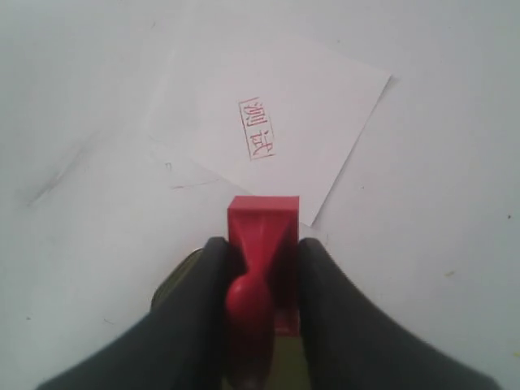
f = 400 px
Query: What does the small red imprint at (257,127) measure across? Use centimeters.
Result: A grasp on the small red imprint at (257,127) requires a jaw opening of about 2.0 centimeters.
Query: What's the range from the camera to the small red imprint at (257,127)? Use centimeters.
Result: The camera's distance to the small red imprint at (257,127) comes out to 26.8 centimeters.
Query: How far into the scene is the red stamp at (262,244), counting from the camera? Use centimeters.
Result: The estimated depth of the red stamp at (262,244) from the camera is 10.8 centimeters.
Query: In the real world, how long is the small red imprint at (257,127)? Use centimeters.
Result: Lengthwise, the small red imprint at (257,127) comes in at around 4.1 centimeters.
